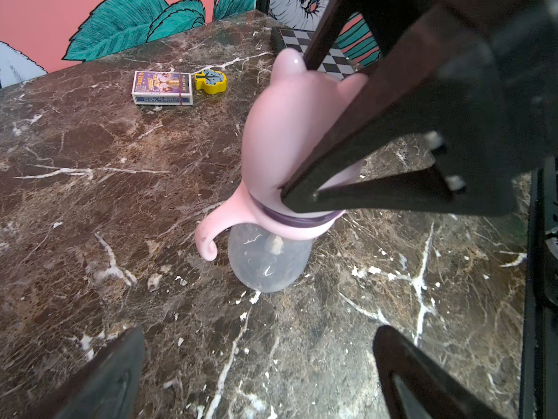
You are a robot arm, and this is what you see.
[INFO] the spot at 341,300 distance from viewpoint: 26 centimeters.
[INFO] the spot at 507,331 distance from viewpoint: 29 centimeters.
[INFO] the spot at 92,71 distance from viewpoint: 36 centimeters.
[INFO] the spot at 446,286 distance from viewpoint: 30 centimeters.
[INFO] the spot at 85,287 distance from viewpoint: 20 centimeters.
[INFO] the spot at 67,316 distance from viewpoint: 19 centimeters.
